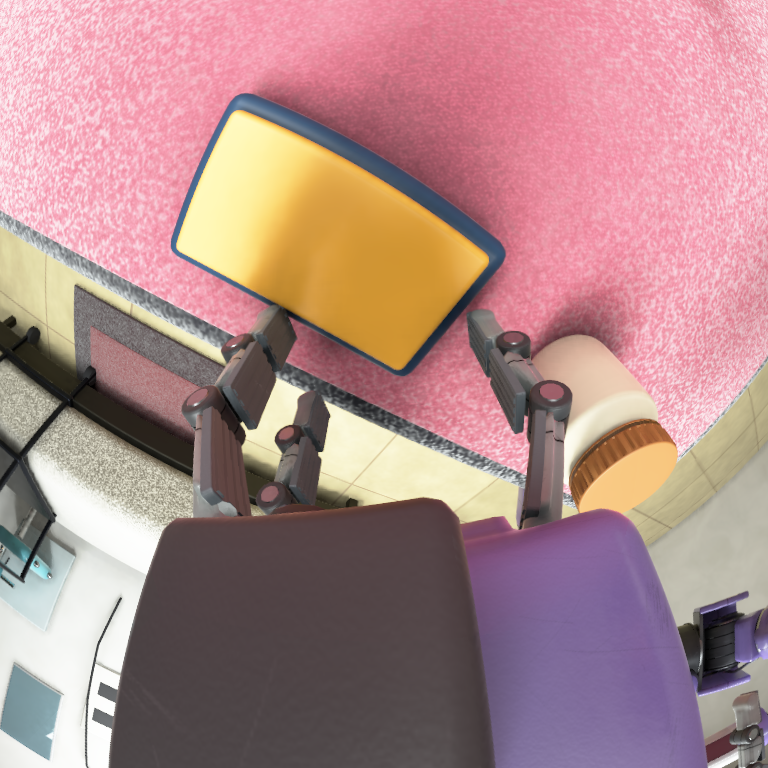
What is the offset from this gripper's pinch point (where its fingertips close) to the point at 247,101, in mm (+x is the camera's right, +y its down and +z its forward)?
(-59, -110, -60)

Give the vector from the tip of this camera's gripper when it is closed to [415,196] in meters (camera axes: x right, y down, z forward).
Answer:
(0.012, -0.069, -0.033)

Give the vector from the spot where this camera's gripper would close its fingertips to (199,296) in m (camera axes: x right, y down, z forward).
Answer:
(-0.120, -0.046, 0.028)

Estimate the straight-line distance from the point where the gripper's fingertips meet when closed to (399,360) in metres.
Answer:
0.008

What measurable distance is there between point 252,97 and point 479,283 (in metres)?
0.14

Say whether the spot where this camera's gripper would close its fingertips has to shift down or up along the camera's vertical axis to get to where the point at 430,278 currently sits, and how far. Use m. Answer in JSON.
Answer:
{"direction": "up", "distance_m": 0.036}

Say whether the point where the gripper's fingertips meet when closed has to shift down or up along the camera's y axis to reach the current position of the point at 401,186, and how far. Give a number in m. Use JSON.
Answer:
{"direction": "up", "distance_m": 0.072}

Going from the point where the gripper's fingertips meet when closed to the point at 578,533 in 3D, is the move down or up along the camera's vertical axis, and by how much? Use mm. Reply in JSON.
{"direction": "down", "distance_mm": 30}

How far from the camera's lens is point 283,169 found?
0.11m

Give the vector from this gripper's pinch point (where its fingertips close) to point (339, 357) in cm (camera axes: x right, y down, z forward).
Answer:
(-3.0, -0.7, 5.5)

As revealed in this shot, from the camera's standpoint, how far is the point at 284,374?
225 millimetres

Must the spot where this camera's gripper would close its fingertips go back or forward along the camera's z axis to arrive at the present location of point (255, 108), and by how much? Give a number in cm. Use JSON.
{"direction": "back", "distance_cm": 5.8}

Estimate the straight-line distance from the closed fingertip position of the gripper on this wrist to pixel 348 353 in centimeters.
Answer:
5.9

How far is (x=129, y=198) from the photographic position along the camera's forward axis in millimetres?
139

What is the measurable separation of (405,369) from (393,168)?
0.10 m

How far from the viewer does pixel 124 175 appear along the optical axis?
130 millimetres

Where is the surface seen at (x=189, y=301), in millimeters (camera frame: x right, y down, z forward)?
(-127, -54, 184)

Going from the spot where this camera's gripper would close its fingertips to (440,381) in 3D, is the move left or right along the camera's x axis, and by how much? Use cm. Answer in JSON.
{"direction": "right", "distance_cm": 3.6}

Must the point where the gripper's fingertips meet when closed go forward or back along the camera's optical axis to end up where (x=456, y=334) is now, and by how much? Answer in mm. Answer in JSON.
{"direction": "forward", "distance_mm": 44}
